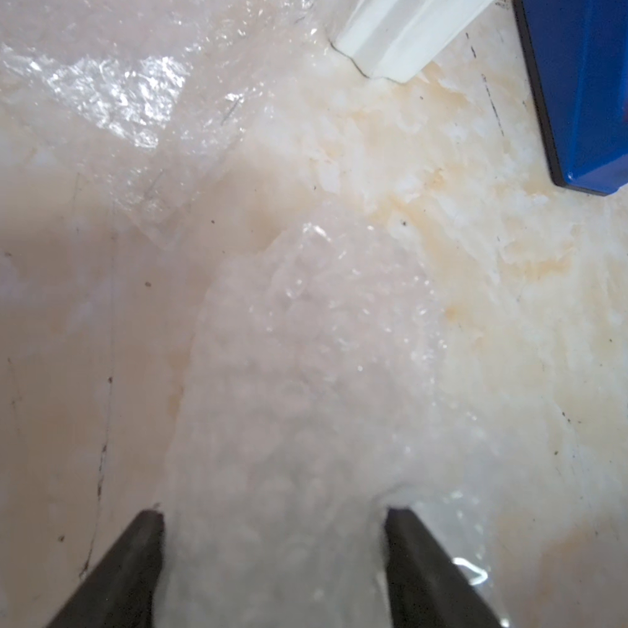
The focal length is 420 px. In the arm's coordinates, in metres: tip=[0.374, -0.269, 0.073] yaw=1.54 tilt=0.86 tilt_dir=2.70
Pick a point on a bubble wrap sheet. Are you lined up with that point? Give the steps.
Bubble wrap sheet: pixel (126, 33)
Spot straight below the gripper: (203, 499)
Offset right in the picture: about -0.042 m
Offset up in the picture: about 0.160 m
Picture right, in the arm's axes = (cos(yaw), sin(yaw)) = (cos(1.54), sin(1.54)) = (0.031, 1.000)
Picture up, in the arm's axes = (-sin(yaw), cos(yaw)) = (-1.000, 0.031)
Move = offset right * picture right + offset up * picture up = -0.042 * (0.031, 1.000) + 0.160 * (-1.000, 0.031) = (-0.161, -0.037) m
Target = tip + move = (0.374, -0.269) + (-0.161, -0.037) = (0.213, -0.306) m
Distance to move = sqrt((-0.161)^2 + (-0.037)^2) = 0.165 m
Lined up (within 0.02 m)? 0.165 >= 0.02, so no
